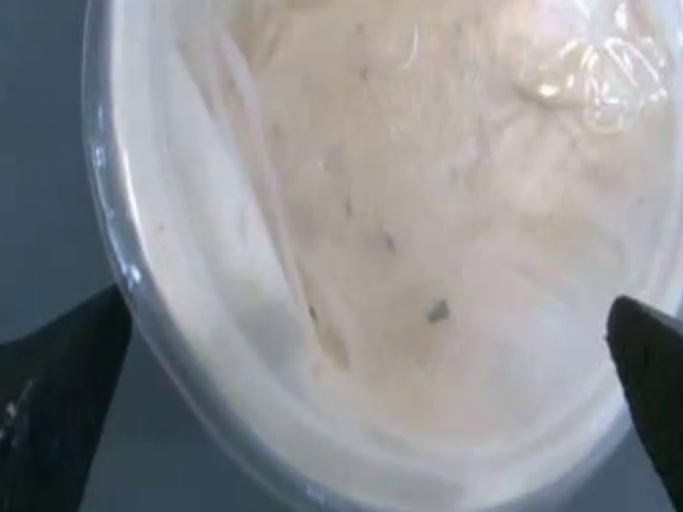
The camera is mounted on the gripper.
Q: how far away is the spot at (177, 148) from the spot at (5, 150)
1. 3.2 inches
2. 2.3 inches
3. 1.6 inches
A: 2
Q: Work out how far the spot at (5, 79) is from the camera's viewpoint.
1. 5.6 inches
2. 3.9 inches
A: 1
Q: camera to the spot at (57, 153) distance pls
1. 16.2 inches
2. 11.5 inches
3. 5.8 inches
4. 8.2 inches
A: 3
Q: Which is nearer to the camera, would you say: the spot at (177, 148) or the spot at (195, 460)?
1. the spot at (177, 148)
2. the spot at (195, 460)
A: 1
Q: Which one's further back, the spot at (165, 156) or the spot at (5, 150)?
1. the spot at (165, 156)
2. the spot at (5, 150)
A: 2
